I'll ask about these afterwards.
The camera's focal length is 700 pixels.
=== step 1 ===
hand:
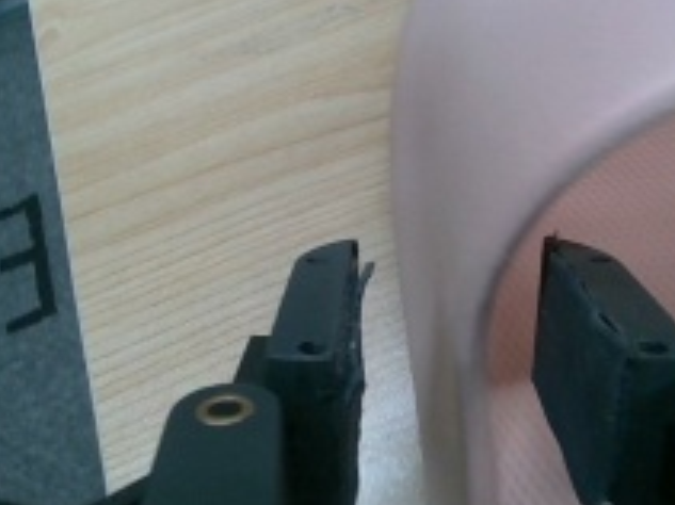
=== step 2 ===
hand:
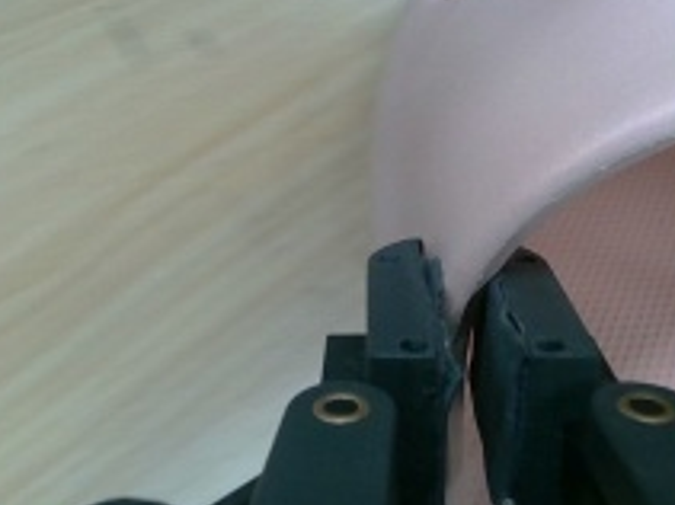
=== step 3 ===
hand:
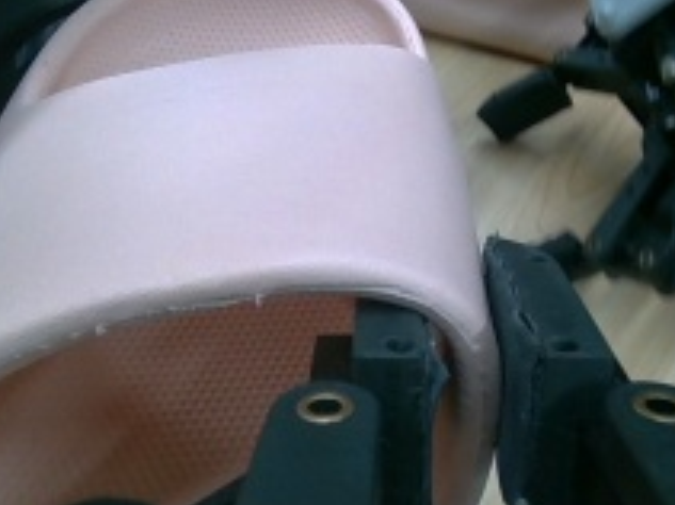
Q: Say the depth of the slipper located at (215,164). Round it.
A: 0.10 metres
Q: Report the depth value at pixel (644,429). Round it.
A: 0.06 metres
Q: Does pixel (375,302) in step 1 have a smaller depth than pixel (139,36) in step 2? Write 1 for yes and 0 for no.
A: 1
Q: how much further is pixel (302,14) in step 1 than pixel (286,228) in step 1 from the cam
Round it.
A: 0.03 metres
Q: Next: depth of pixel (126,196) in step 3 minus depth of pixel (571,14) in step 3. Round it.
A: -0.26 metres
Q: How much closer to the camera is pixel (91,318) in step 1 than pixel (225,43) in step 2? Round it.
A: 0.06 metres
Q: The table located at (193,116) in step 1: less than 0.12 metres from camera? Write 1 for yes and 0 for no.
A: 0
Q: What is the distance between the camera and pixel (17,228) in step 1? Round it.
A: 0.92 metres
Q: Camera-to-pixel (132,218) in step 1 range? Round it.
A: 0.19 metres
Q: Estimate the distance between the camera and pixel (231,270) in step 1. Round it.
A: 0.18 metres
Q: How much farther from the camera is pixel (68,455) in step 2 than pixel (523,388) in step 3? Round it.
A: 0.09 metres
